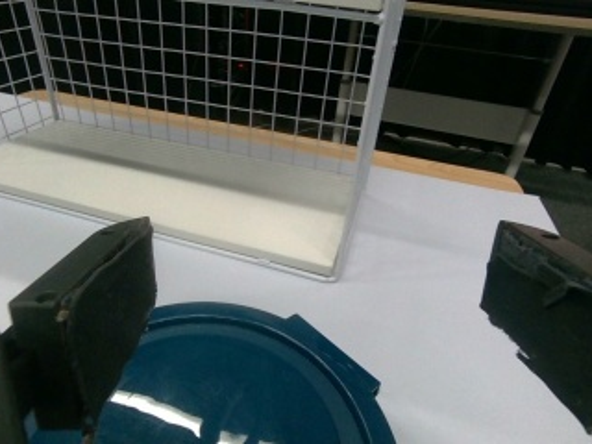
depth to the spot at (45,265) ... 11.8 in
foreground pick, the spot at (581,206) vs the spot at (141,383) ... The spot at (141,383)
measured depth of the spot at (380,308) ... 11.8 in
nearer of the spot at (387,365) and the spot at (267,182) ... The spot at (387,365)
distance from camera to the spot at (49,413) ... 2.5 in
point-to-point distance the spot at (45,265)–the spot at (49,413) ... 11.2 in
